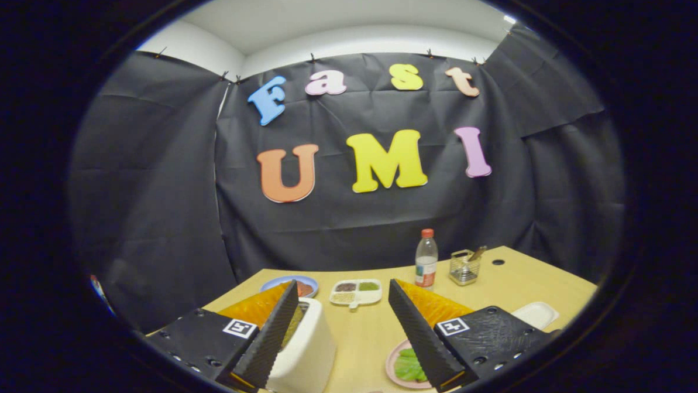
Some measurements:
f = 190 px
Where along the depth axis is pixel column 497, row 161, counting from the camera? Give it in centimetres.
I'd say 79.3 centimeters.
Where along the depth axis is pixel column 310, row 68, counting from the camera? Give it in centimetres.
I'd say 89.2 centimeters.
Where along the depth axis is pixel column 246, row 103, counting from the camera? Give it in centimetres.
I'd say 88.2 centimeters.
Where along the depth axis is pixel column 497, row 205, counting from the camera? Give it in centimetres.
I'd say 79.3 centimeters.
